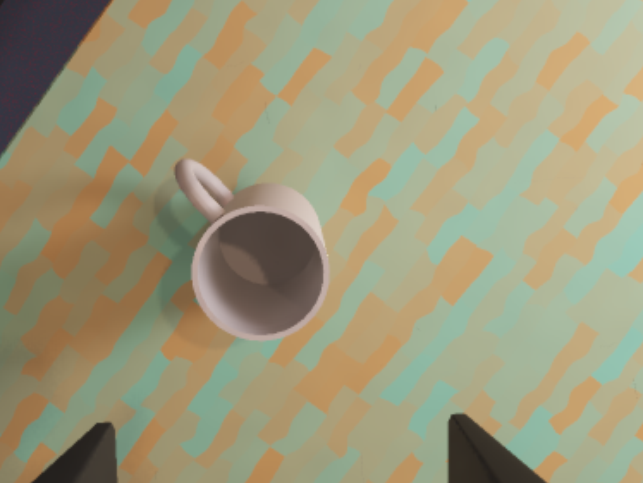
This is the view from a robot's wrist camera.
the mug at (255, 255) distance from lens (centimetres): 47.8
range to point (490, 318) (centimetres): 49.6
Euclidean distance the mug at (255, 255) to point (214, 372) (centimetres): 8.4
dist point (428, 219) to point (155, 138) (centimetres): 18.4
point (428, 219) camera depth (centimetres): 48.3
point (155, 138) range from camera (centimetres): 46.7
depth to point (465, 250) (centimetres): 48.7
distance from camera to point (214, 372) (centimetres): 49.5
